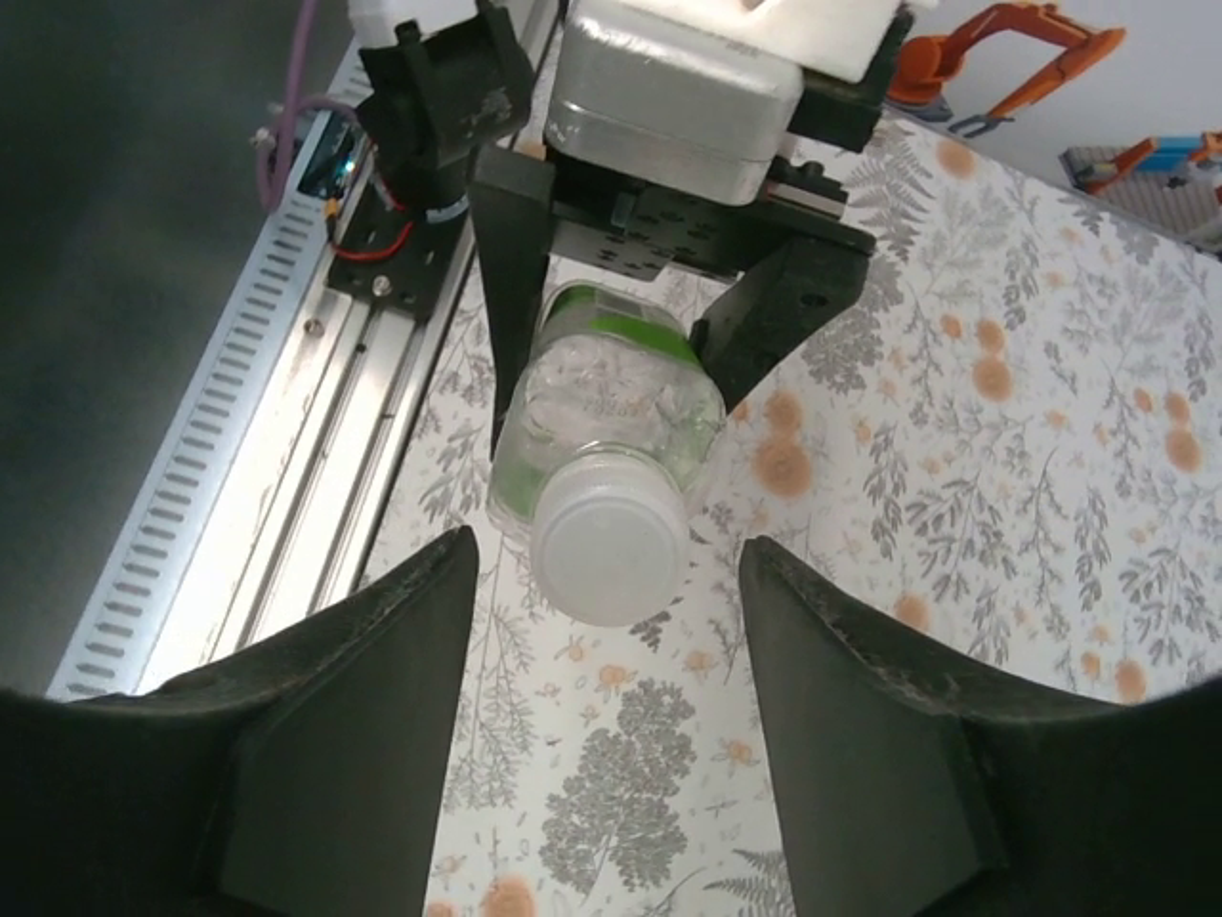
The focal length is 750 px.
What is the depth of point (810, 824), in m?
0.099
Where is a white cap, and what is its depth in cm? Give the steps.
Location: (608, 551)
Edges: (609, 451), (609, 625)
Size in pixels = 625 - 451 = 174 px
Real size ≈ 3.7 cm
Depth = focal length × real size / size in pixels = 750 × 3.7 / 174 = 15.9 cm
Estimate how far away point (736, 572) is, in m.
0.516
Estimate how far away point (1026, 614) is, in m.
0.572
